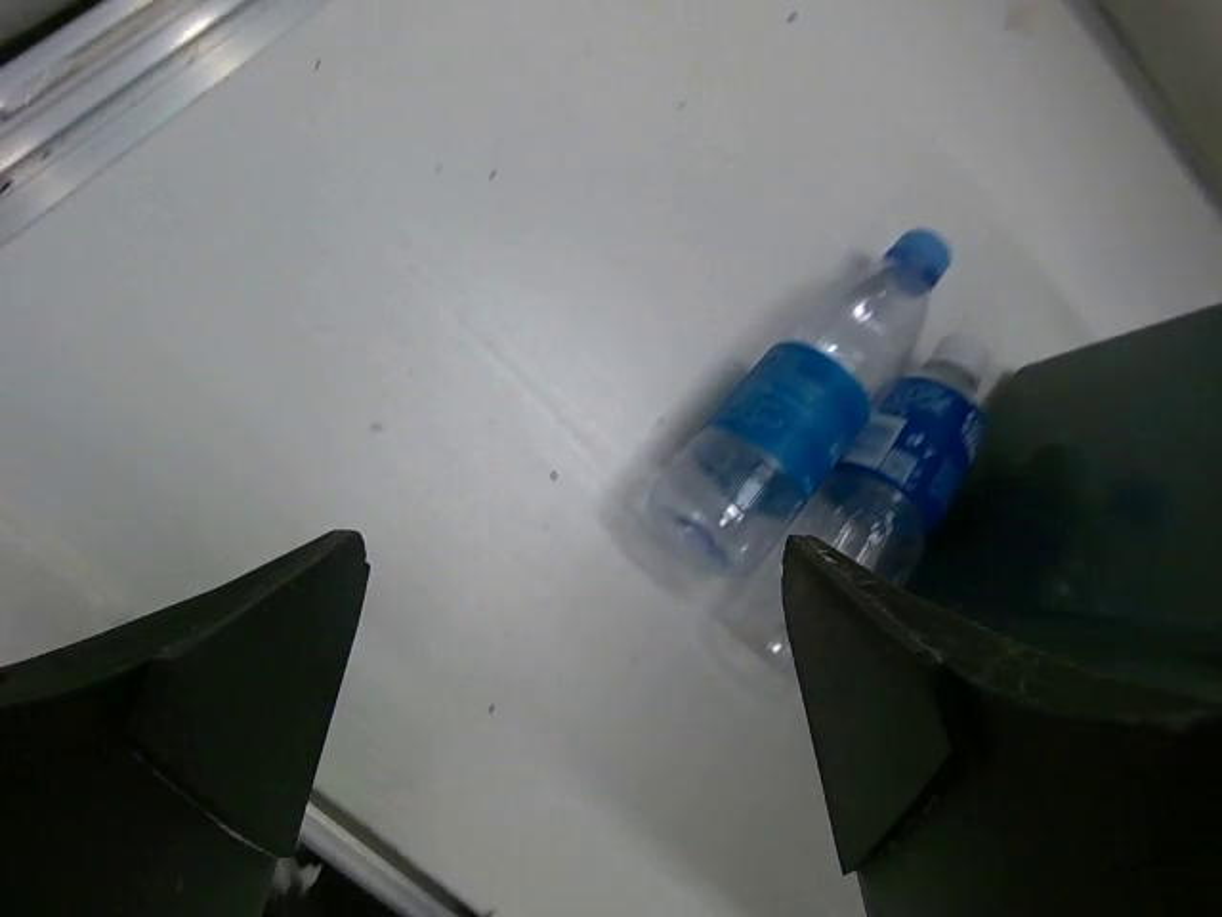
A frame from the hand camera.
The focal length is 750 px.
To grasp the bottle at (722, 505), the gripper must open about 5.8 cm.
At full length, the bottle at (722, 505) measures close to 22.5 cm.
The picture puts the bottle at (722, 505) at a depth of 34.4 cm.
